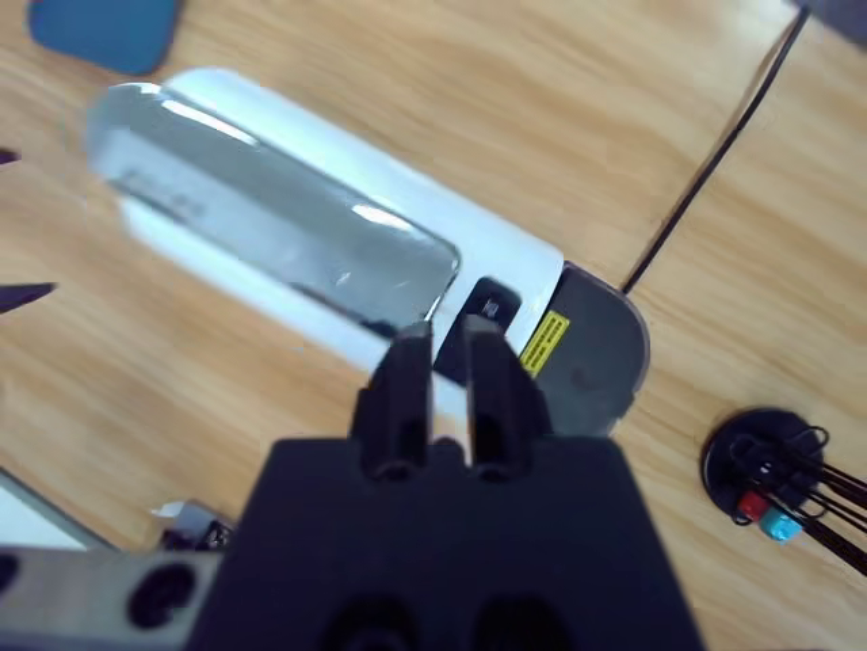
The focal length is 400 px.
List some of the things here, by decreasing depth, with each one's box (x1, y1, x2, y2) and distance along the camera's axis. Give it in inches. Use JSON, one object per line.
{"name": "small black electronic part", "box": [156, 502, 236, 552], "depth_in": 16.6}
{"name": "blue plastic object", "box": [28, 0, 182, 75], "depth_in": 14.9}
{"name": "black round cable holder", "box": [700, 407, 828, 525], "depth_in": 14.4}
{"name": "blue plastic object", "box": [760, 507, 802, 544], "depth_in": 12.4}
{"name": "white laminator machine", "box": [87, 68, 649, 435], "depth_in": 6.6}

